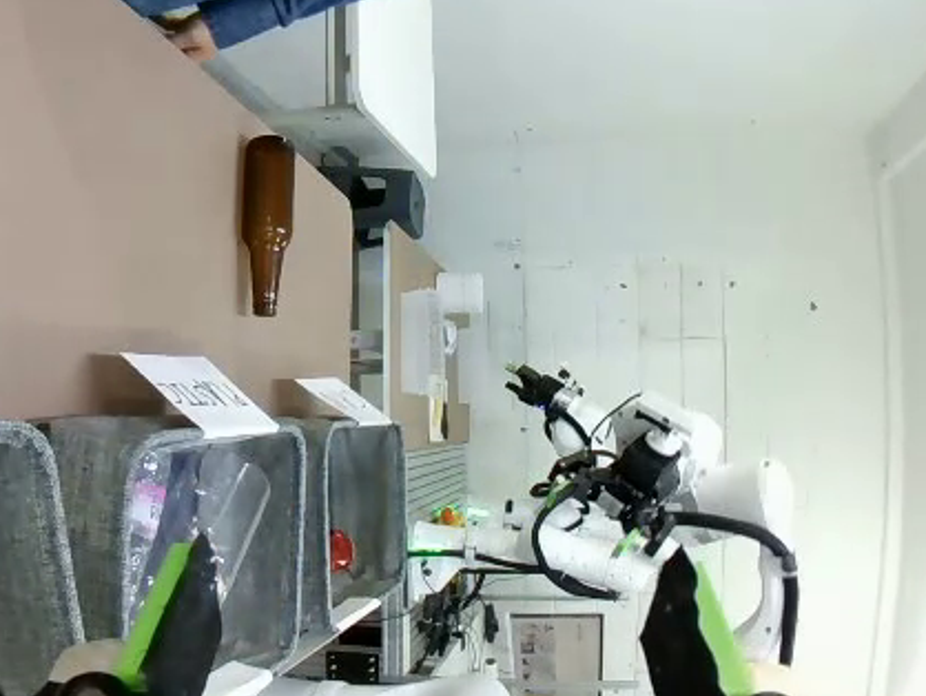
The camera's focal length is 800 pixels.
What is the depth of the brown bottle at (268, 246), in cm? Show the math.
Actual size ≈ 19.7 cm
Endpoints: (268, 136), (268, 315)
Size in pixels = 315 − 136 = 179 px
Distance from the camera = focal length × actual size / size in pixels = 800 × 19.7 / 179 = 88.0 cm
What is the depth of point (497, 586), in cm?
275.6
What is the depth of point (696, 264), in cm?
337.5
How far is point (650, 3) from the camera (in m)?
2.387
